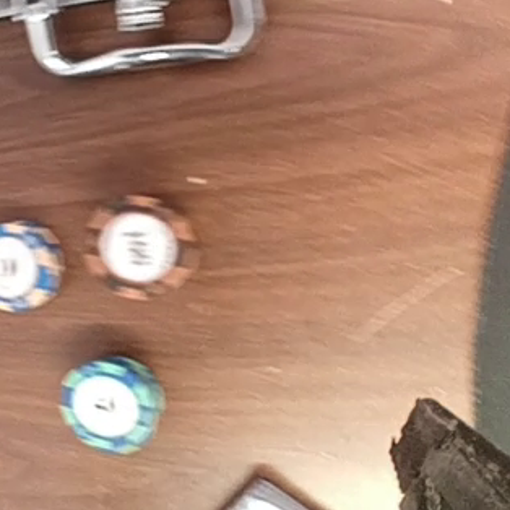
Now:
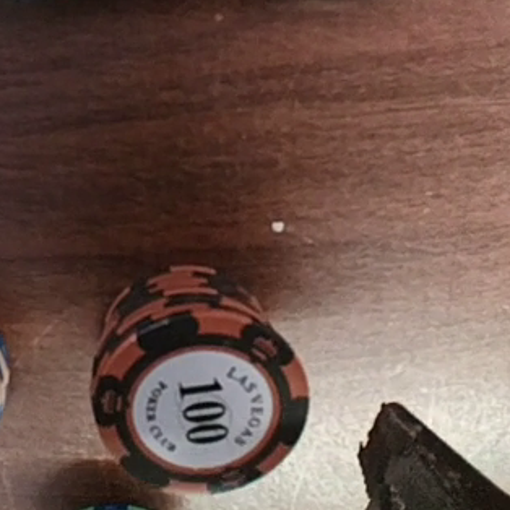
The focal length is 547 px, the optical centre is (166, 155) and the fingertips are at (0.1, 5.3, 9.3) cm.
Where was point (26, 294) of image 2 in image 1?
[72, 222]
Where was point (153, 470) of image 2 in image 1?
[118, 284]
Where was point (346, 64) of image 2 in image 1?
[228, 94]
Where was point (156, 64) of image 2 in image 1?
[134, 103]
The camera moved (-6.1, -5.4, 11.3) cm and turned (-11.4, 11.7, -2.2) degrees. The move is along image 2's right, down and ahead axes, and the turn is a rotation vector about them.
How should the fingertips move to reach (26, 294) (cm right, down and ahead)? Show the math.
Match in image 1: (72, 222)
Lens distortion: small
Corrected for the turn = (72, 222) rotated by (11.4, -11.7, 2.2) degrees = (-49, 107)
Parallax in y = 107 − 294 = -187 px
Pixels from centre = 107 − 155 = -48 px
Depth = (focal length × move down − pixels from centre × move ahead) / parallax = (547 × (-5.4) − (-48) × 11.3) / (-187) = (-2953.8 − (-542.4)) / (-187) = -2411.4 / (-187) = 12.9 cm
Right of the camera ≈ -3.4 cm
Down from the camera ≈ 3.4 cm
From the fingertips = (right, down, depth) − fingertips = (-3.4, 3.4, 12.9) − (0.1, 5.3, 9.3) = (-3.5, -1.9, 3.6) cm
Between the fingers? no
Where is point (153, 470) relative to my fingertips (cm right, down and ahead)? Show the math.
Match in image 1: (118, 284)
Lens distortion: too large to triangulate
Depth by eye ≈ 9.1 cm
Right of the camera ≈ -0.2 cm
Down from the camera ≈ 5.9 cm
From the fingertips = (right, down, depth) − fingertips = (-0.2, 5.9, 9.1) − (0.1, 5.3, 9.3) = (-0.3, 0.6, -0.2) cm
Between the fingers? yes
